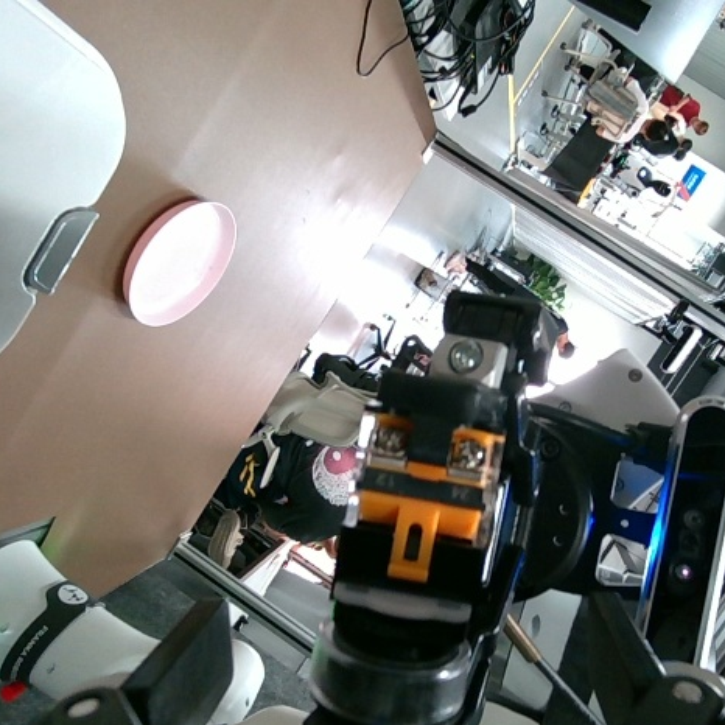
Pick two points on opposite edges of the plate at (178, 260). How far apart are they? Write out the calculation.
Real size ≈ 19.0 cm
Edges: (133, 316), (222, 206)
Size in the image = √((222 − 133)² + (316 − 206)²) = 141 px
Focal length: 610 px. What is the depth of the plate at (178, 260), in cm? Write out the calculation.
Distance from the camera = focal length × real size ÷ size in the image = 610 × 19.0 ÷ 141 = 82.2 cm
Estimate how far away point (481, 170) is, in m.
1.581
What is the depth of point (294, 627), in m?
1.531
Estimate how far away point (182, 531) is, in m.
1.536
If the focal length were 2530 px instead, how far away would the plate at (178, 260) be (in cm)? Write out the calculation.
Distance from the camera = focal length × real size ÷ size in the image = 2530 × 19.0 ÷ 141 = 340.9 cm
